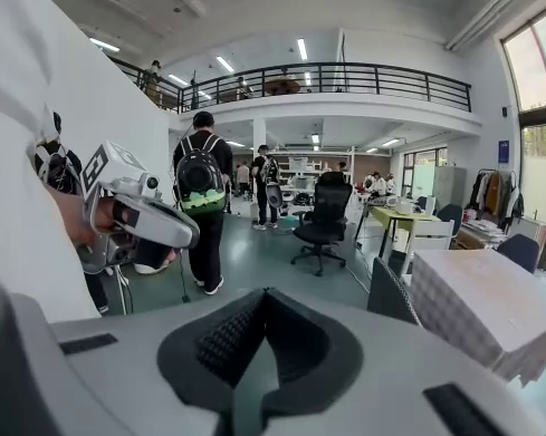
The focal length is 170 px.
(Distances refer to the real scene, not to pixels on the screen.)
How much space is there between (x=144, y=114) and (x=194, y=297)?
2.431m

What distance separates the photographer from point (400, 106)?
262.0cm

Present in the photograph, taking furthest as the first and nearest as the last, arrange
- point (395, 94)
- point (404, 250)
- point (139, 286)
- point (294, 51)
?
1. point (294, 51)
2. point (395, 94)
3. point (404, 250)
4. point (139, 286)

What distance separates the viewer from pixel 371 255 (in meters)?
2.235

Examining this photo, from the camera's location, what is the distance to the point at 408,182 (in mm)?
4948

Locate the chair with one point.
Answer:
(393, 294)

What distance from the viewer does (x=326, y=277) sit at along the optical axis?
1.843 metres

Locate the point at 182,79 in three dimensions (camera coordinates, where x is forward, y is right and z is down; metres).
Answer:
(5.368, -3.836, -5.855)

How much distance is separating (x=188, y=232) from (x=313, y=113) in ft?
12.433

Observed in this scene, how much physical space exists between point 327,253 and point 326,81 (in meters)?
3.885

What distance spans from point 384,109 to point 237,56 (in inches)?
228.12

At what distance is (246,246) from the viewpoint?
265.4 cm

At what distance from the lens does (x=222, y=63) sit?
4762 mm

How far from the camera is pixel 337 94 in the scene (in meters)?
2.818

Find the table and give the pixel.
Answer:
(489, 307)

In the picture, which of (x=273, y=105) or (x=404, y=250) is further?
(x=273, y=105)

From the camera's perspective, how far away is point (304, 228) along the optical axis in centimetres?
211.3

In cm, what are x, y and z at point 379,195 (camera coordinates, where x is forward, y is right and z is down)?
(221.8, 153.6, -31.0)

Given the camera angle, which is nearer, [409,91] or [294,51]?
[409,91]
